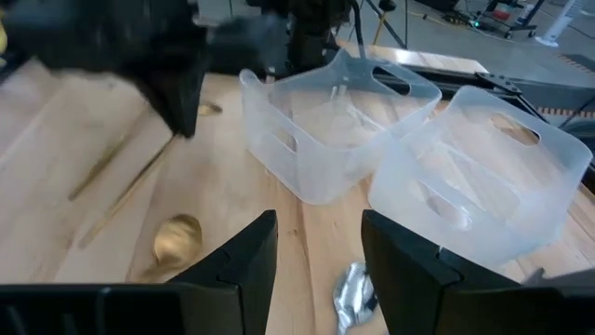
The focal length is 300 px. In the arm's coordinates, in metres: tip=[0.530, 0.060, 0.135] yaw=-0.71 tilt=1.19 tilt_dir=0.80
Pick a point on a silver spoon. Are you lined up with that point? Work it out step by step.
Silver spoon: pixel (352, 297)
Where the gripper would land if it went straight down: below the image
Offset right in the image ≈ 0.055 m
Offset up in the image ≈ 0.034 m
Image right, in the arm's axes = (cos(yaw), sin(yaw)) = (cos(-0.71), sin(-0.71)) = (0.758, -0.652)
Image up, in the arm's axes = (-sin(yaw), cos(yaw)) = (0.652, 0.758)
Move = offset right × image right + offset up × image up = 0.055 × (0.758, -0.652) + 0.034 × (0.652, 0.758) = (0.064, -0.010) m
Target = tip + move = (0.530, 0.060) + (0.064, -0.010) = (0.594, 0.050) m
Distance to move = √(0.064² + (-0.010)²) = 0.065 m
Lined up (within 0.02 m)? 0.065 ≥ 0.02, so no
